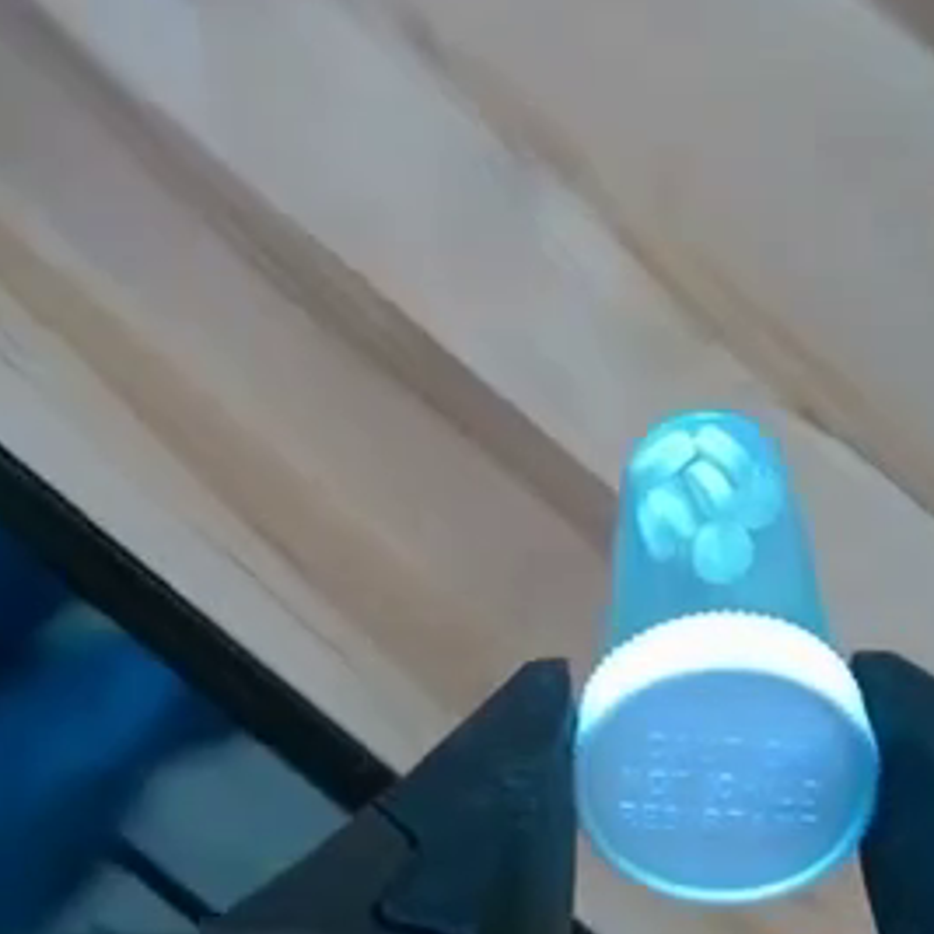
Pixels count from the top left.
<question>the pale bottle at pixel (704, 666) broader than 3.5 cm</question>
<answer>No</answer>
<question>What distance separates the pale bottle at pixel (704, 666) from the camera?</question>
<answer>9.1 cm</answer>
